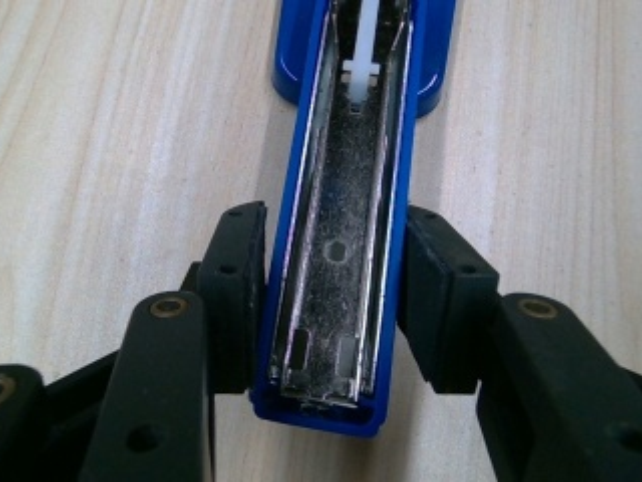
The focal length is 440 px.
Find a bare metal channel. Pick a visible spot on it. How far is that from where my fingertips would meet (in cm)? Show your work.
Where the fingertips would meet: at (336, 270), depth ≈ 11.4 cm
Bare metal channel: at (336, 272), depth ≈ 8.3 cm
Forward = object depth - fingertip depth = 8.3 - 11.4 = -3.1 cm
Right of the fingertips ≈ -0.3 cm
Down from the fingertips ≈ -0.2 cm
Distance = √(forward² + right² + down²) = √((-3.1)² + (-0.3)² + (-0.2)²) = 3.1 cm
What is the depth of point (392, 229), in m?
0.08
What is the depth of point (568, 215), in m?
0.12
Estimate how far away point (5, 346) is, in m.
0.12
